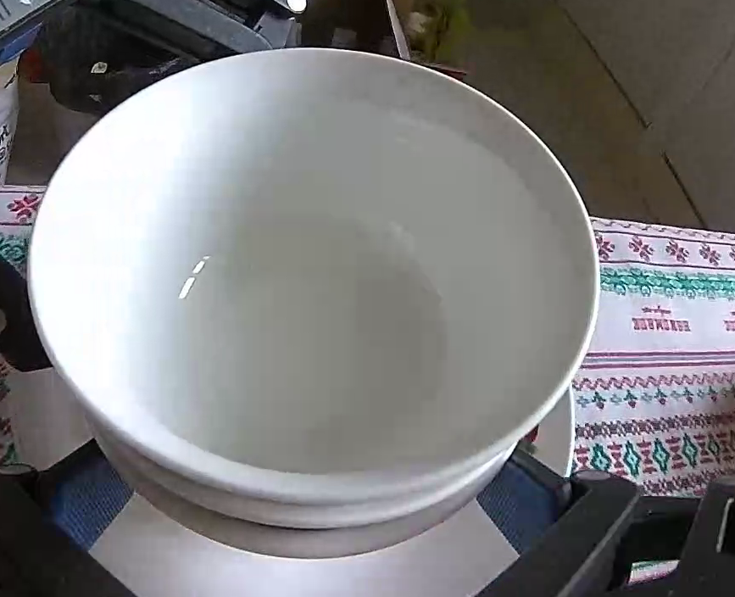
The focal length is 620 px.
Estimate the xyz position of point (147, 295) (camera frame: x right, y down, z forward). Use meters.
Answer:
(-0.047, -0.001, 0.130)

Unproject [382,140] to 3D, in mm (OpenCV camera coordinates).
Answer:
(4, -36, 142)

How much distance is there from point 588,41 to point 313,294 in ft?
4.952

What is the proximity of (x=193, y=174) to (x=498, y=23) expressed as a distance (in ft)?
5.244

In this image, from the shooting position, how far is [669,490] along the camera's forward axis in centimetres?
24.7

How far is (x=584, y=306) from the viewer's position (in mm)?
104

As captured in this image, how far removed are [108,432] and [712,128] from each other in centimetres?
124.2

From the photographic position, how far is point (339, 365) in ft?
0.446

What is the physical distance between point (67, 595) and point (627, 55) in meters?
1.478

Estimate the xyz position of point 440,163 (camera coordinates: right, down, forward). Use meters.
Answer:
(0.017, -0.030, 0.138)

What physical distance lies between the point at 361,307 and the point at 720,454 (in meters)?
0.221

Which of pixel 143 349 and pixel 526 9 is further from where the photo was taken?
pixel 526 9

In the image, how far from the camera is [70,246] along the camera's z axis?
106 mm

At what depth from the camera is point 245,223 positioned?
0.477ft

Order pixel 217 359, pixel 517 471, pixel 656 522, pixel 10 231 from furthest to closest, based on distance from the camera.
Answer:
pixel 10 231 → pixel 217 359 → pixel 517 471 → pixel 656 522

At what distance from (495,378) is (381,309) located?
0.034 m

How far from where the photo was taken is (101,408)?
3.22 inches

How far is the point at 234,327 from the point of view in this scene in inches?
5.47

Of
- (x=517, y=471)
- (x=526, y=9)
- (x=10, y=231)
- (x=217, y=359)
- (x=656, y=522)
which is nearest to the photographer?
(x=656, y=522)

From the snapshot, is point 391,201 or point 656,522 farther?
point 391,201

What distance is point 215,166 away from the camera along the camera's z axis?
0.138 metres

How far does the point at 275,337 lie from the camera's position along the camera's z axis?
13.9 cm

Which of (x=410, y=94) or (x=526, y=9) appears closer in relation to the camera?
(x=410, y=94)
